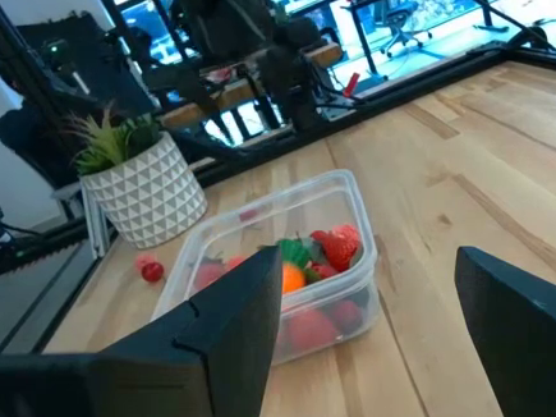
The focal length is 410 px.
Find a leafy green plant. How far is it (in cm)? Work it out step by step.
Pixel: (119, 142)
Endpoints: (86, 144), (159, 126)
Apparent size = √((159 - 86)² + (144 - 126)²) = 75 px
Actual size ≈ 9.8 cm
Distance = focal length · actual size / apparent size = 410 · 9.8 / 75 = 53.6 cm
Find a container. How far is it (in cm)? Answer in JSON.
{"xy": [335, 303], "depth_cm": 29.2}
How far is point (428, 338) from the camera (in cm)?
28.4
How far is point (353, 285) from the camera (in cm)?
27.8
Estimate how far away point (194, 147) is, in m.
0.721
